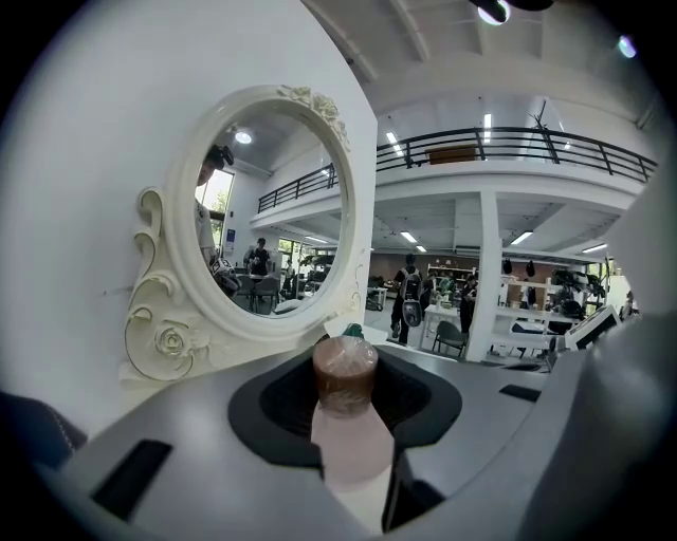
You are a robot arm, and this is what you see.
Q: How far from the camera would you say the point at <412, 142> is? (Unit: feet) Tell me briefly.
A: 7.9 ft.
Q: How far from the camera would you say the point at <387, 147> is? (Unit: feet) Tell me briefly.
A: 8.8 ft.
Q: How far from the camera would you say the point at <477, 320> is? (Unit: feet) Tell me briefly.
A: 5.3 ft.
